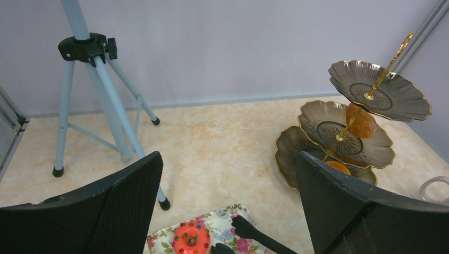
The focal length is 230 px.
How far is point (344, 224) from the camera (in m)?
0.085
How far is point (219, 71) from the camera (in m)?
0.667
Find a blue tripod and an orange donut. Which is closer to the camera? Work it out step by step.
Blue tripod: pixel (86, 47), depth ≈ 30.0 cm
Orange donut: pixel (190, 243), depth ≈ 40.1 cm
Comparison: 30.0 < 40.1
Closer to the camera: blue tripod
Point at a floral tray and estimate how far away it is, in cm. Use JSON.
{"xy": [215, 219], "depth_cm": 46.3}
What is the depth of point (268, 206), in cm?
50.0
